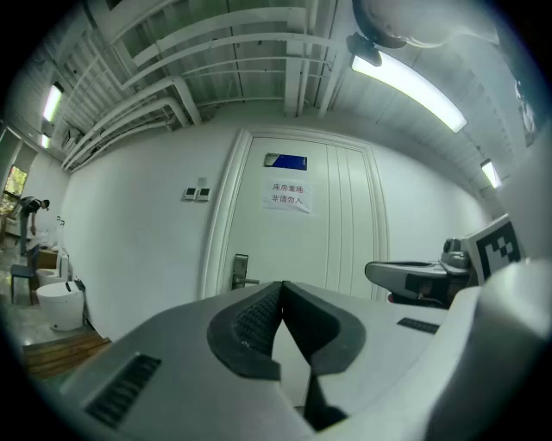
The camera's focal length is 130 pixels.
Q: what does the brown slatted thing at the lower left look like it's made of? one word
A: wood
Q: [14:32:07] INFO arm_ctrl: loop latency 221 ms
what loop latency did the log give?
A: 221 ms
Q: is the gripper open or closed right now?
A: closed, or nearly so
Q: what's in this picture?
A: a fisheye view from a gripper facing a closed pale door with signs on it, in a white-walled room with pipes and long lights on the ceiling.
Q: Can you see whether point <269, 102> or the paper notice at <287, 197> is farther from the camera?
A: point <269, 102>
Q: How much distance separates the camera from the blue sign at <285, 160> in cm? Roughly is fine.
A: 84 cm
